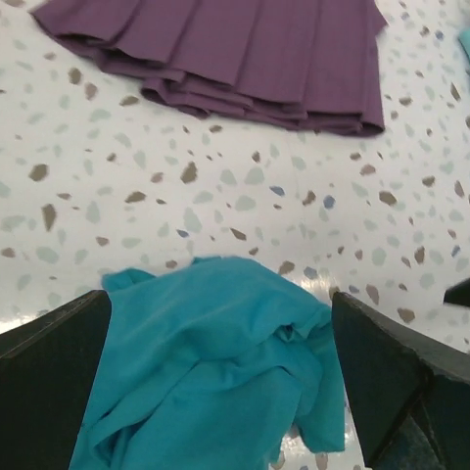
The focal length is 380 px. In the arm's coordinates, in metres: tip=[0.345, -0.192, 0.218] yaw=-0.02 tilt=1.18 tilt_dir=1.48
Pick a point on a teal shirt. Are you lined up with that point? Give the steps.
Teal shirt: pixel (219, 357)
Going straight down, the gripper lands at: (199, 327)
Error right in the picture ≈ 0.015 m
Error up in the picture ≈ -0.019 m
Picture right, in the arm's axes = (cos(yaw), sin(yaw)) = (cos(-0.02), sin(-0.02)) = (1.000, -0.020)
Picture up, in the arm's axes = (-sin(yaw), cos(yaw)) = (0.020, 1.000)
Move = error right * picture right + error up * picture up = 0.015 * (1.000, -0.020) + (-0.019) * (0.020, 1.000) = (0.015, -0.019) m
Target = tip + move = (0.345, -0.192) + (0.015, -0.019) = (0.360, -0.211) m
Distance to move = sqrt(0.015^2 + (-0.019)^2) = 0.024 m
Lined up (within 0.02 m)? 0.024 >= 0.02, so no
